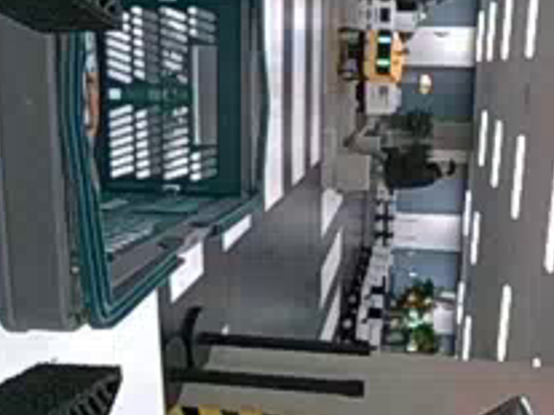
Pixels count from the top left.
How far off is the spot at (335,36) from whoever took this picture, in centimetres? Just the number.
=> 679.3
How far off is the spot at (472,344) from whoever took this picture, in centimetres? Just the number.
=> 994.7
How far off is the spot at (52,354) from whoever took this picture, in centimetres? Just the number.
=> 51.2
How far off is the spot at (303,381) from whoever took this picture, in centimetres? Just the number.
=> 248.0
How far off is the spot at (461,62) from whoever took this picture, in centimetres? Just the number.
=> 1082.8
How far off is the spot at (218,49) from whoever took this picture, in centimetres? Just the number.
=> 51.6
